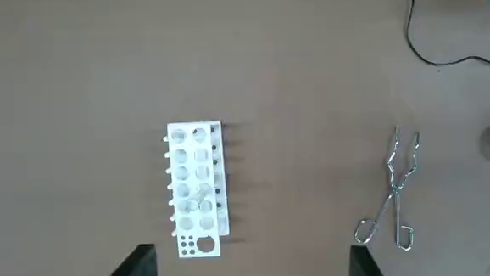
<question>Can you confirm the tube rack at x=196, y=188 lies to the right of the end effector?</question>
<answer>No.</answer>
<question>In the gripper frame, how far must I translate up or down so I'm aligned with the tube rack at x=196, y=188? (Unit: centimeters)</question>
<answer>Down by 7.0 centimeters.</answer>
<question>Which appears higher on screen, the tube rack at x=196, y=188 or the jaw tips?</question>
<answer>The tube rack at x=196, y=188.</answer>
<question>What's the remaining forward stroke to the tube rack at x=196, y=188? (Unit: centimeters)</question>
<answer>Approx. 36.9 centimeters.</answer>
